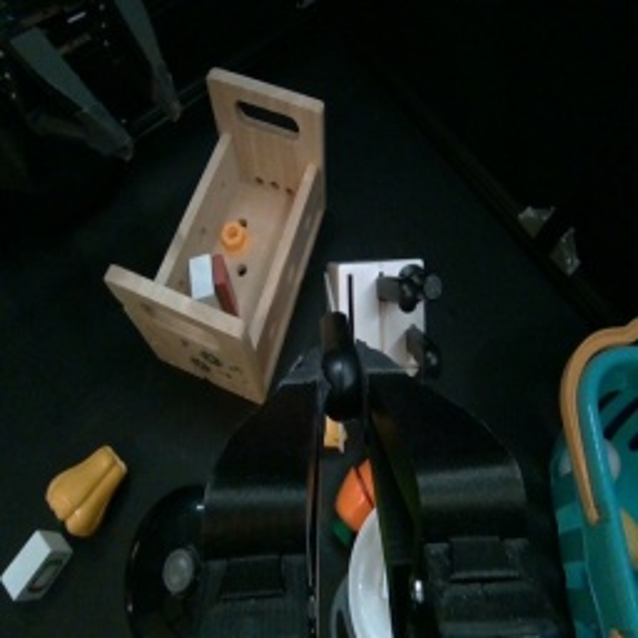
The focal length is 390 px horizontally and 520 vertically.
[request] Is pixel column 285, row 434 nearer the camera than pixel column 457, row 225 is? (yes/no)
[reply] yes
[request] At what distance from the camera does pixel column 240, row 569 appear in cm? A rough figure will do.
[reply] 7cm
[request] Hey, which is nearer the camera, pixel column 71, row 203 or pixel column 365, row 544?
[reply] pixel column 365, row 544
